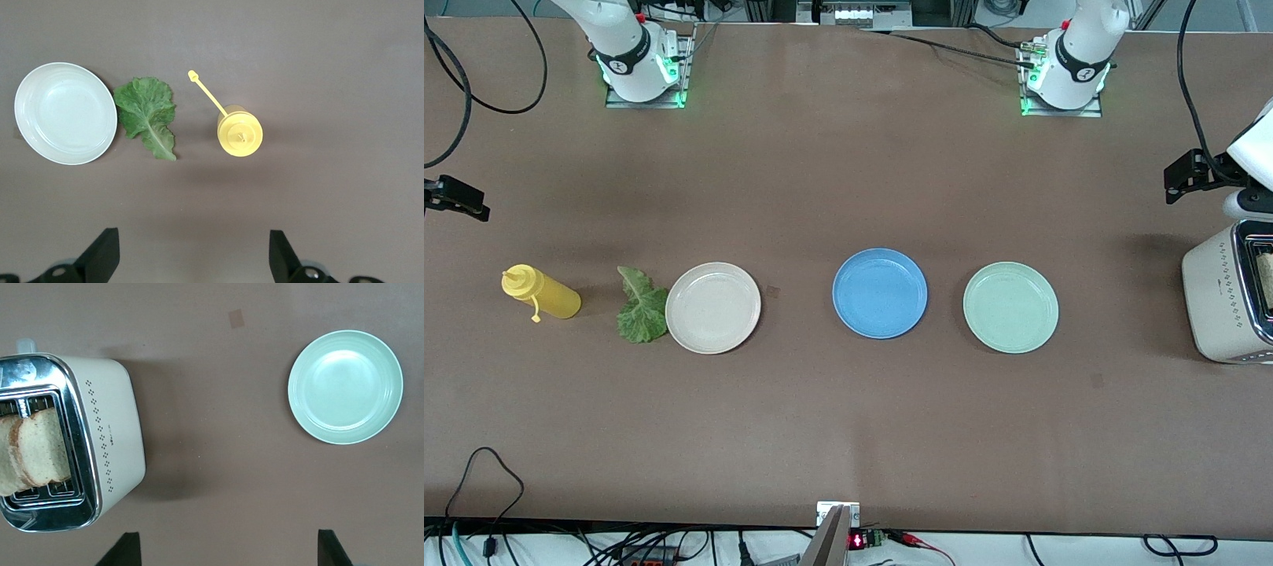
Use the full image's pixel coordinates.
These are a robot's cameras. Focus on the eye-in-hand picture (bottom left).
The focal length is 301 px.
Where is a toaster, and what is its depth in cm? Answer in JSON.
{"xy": [73, 440], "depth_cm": 40.0}
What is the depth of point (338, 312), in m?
0.522
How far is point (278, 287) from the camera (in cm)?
52.0
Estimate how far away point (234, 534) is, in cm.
60.7
